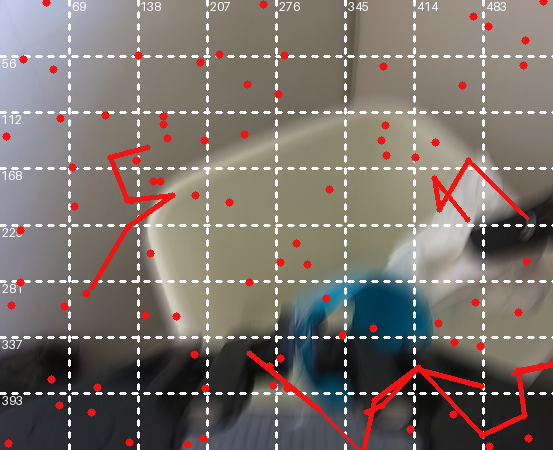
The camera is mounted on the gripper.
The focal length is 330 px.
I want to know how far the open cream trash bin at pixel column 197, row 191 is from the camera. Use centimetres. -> 25.1 cm
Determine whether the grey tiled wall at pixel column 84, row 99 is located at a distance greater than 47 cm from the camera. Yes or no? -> no
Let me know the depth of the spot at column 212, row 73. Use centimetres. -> 33.3 cm
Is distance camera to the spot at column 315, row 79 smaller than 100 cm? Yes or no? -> yes
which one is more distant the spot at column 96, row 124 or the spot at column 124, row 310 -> the spot at column 124, row 310
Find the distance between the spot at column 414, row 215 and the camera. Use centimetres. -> 27.5 cm
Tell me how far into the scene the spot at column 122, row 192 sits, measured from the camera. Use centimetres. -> 37.8 cm
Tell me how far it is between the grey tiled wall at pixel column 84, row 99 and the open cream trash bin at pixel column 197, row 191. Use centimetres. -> 17.3 cm
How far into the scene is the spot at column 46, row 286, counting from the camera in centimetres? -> 39.3 cm
